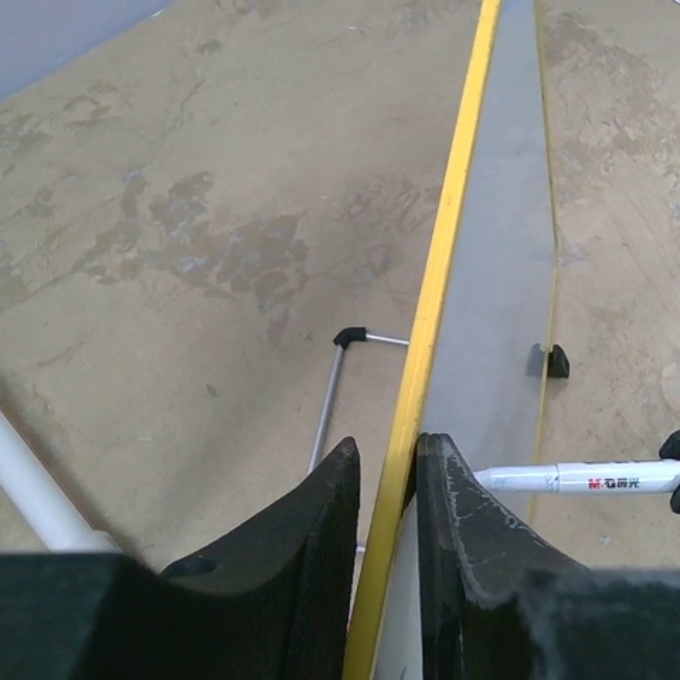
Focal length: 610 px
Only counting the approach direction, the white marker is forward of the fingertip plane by 1 centimetre.
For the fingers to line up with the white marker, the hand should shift 7 centimetres to the right.
